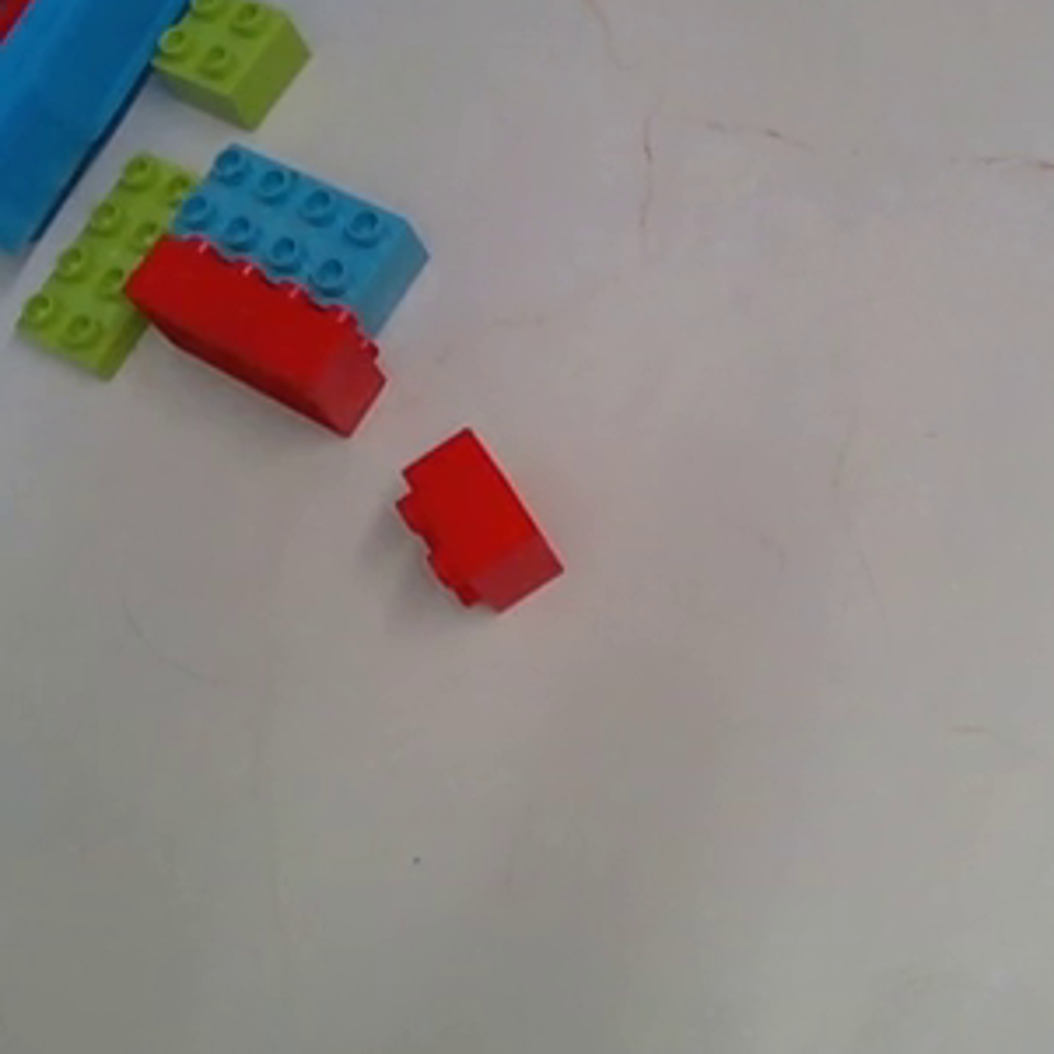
Trimming the image upward from its lower edge, which of the red lego at (467,512) or the light blue brick at (295,225) is the last to be trimmed off?
Answer:
the light blue brick
To shift the view from the red lego at (467,512) toward the light blue brick at (295,225), should the camera pan right or left?
Answer:
left
If the robot grabbed the red lego at (467,512) when it meant to grab the light blue brick at (295,225), did it err to the left or right?
Answer:
right
